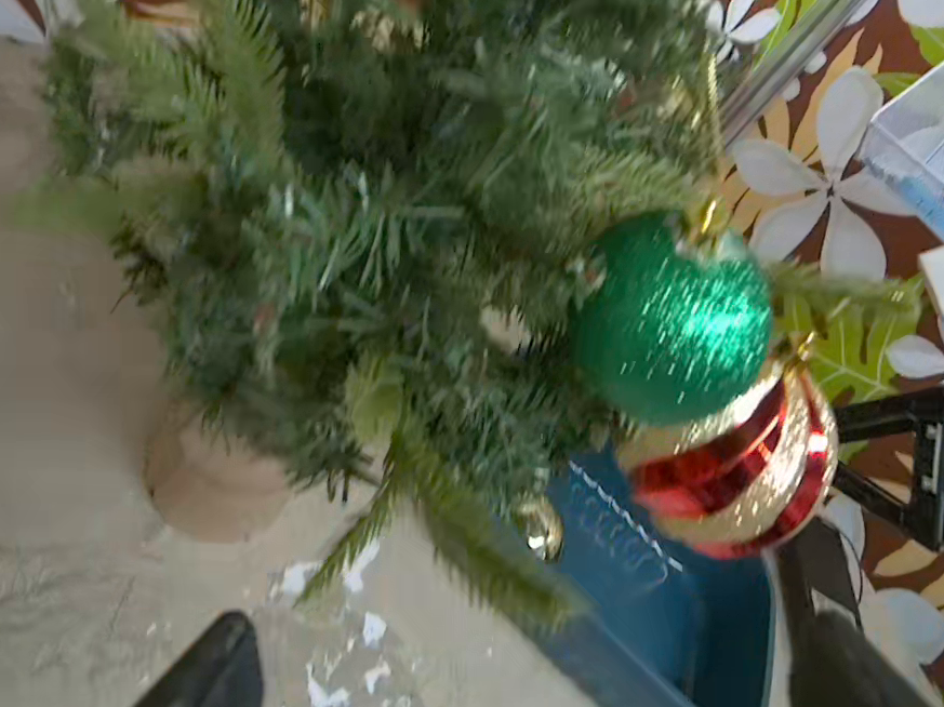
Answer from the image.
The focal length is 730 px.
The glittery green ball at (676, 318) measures 4.9cm across.
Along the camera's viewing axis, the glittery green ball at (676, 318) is 18.7cm out.
